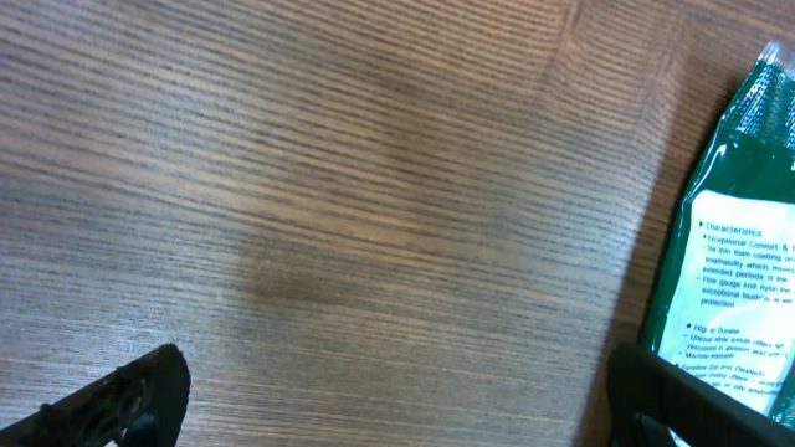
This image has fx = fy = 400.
What is the depth gap between the gripper fingertips and the long green packet, along the approach direction only? -> The gripper's remaining advance to be level with the long green packet is 3.9 centimetres.
Relative to my gripper, is the long green packet on the left or the right? -> In the photo, the long green packet is found to the right of the gripper.
